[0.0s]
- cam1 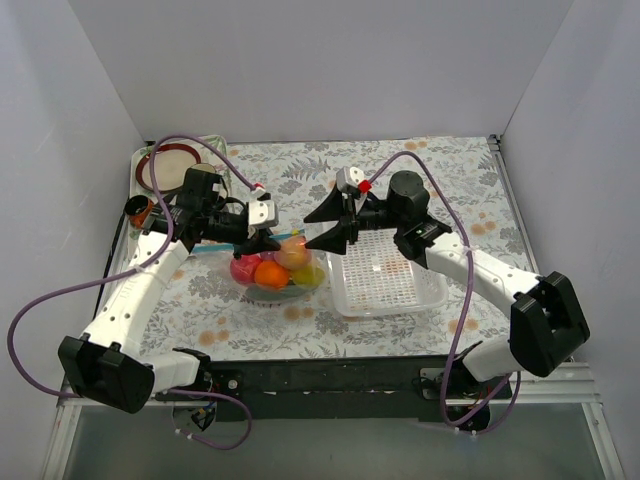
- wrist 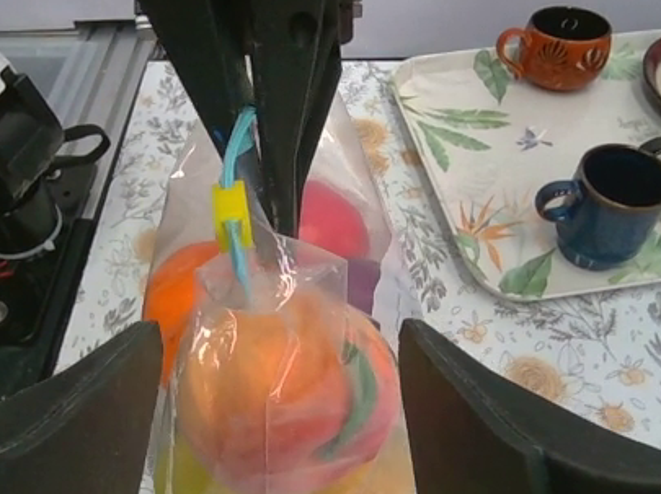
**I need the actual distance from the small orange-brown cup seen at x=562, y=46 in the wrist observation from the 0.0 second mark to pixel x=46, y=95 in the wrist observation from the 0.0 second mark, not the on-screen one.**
Around 506mm.

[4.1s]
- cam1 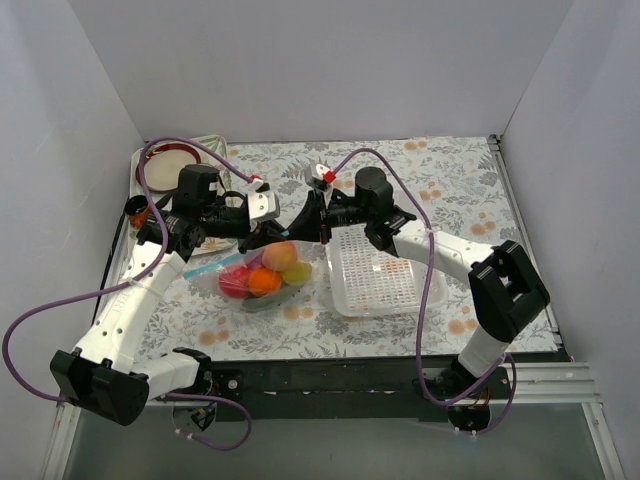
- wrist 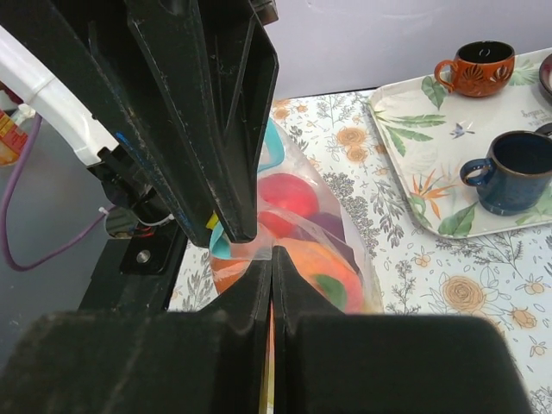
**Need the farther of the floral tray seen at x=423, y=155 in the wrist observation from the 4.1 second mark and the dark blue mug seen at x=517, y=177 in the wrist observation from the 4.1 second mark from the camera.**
The floral tray.

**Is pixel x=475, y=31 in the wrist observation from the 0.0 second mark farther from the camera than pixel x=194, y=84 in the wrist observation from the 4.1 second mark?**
Yep.

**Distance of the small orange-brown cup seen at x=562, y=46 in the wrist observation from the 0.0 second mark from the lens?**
Around 597mm.

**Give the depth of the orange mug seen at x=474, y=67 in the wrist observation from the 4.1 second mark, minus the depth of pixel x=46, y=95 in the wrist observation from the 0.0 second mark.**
-172mm.

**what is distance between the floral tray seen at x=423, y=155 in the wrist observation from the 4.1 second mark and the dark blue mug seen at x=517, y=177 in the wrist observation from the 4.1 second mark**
Around 151mm.

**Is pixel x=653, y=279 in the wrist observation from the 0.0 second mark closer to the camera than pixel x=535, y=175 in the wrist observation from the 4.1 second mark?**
Nope.

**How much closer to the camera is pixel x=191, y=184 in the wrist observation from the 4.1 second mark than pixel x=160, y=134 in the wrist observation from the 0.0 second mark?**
482mm.

